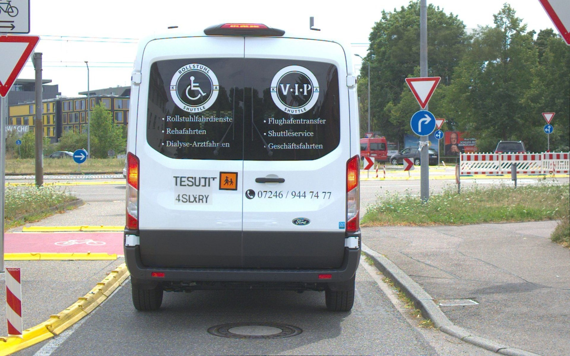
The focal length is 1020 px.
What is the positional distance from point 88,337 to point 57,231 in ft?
33.1

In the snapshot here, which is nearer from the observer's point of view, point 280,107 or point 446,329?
point 280,107

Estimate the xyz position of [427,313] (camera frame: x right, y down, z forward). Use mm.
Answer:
(1310, 1258, 9257)

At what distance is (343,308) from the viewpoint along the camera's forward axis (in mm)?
8832

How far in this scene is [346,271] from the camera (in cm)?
803

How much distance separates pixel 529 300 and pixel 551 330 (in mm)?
1168

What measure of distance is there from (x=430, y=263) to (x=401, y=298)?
7.25 feet

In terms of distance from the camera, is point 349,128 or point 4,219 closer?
point 349,128

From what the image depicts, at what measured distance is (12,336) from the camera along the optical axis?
773 centimetres

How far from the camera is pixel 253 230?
26.0 ft

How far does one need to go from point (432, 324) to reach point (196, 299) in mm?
2128

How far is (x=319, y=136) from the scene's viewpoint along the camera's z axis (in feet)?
26.5

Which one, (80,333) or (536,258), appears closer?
(80,333)

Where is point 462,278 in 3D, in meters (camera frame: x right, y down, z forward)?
(1.92, 1.11, 10.89)

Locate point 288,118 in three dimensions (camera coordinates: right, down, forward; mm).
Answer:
(41, -434, 7988)

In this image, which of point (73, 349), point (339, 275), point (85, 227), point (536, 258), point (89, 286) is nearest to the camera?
point (73, 349)

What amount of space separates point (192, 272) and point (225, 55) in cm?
170

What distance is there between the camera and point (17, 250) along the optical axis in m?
14.5

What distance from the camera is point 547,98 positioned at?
7814 cm

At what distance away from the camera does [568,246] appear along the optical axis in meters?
14.1

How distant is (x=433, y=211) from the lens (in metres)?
21.0

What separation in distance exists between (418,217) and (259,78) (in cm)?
1264

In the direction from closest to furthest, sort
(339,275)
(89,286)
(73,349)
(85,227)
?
1. (73,349)
2. (339,275)
3. (89,286)
4. (85,227)
